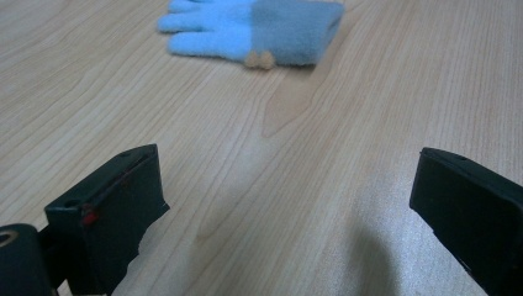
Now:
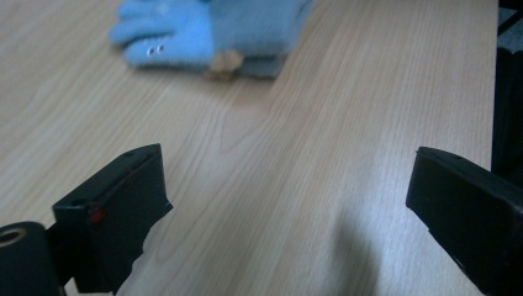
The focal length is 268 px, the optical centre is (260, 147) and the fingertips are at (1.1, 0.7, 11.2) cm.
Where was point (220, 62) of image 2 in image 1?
[255, 60]
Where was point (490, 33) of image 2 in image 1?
out of view
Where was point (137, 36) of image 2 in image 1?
[181, 29]
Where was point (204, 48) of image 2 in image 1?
[242, 46]
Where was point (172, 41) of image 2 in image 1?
[213, 37]
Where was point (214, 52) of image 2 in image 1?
[250, 51]
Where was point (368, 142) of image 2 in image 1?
[415, 133]
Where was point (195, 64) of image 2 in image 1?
[233, 59]
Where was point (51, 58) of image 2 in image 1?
[98, 47]
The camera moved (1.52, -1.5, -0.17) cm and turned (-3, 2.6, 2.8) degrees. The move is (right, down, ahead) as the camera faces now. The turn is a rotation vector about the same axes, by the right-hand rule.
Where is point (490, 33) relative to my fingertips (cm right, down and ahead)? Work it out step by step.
Same point in image 1: out of view, so can't triangulate
Depth by eye ≈ 18.1 cm
Right of the camera ≈ 15.7 cm
Down from the camera ≈ -7.8 cm
From the fingertips = (right, down, depth) − fingertips = (15.7, -7.8, 18.1) − (1.1, 0.7, 11.2) = (14.6, -8.5, 6.9) cm
Between the fingers? no
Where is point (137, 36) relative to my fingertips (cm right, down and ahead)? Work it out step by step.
Same point in image 1: (181, 29)
Lens distortion: small
Without the rotation = (181, 29) rotated by (3, -2.6, -2.8) degrees = (159, 14)
Disparity in x = 159 − 137 = 22 px
Pixels from centre = 159 − 260 = -101 px
Depth = (focal length × move right − pixels from centre × move ahead) ÷ disparity = (268 × 1.52 − (-101) × (-0.17)) ÷ 22 = (407.36 − 17.17) ÷ 22 = 390.19 ÷ 22 = 17.7 cm
Right of the camera = (x − centre x) × depth ÷ focal length = (137 − 260) × 17.7 ÷ 268 = -8.1 cm
Down from the camera = (y − centre y) × depth ÷ focal length = (36 − 147) × 17.7 ÷ 268 = -7.3 cm
From the fingertips = (right, down, depth) − fingertips = (-8.1, -7.3, 17.7) − (1.1, 0.7, 11.2) = (-9.2, -8.0, 6.5) cm
Between the fingers? no
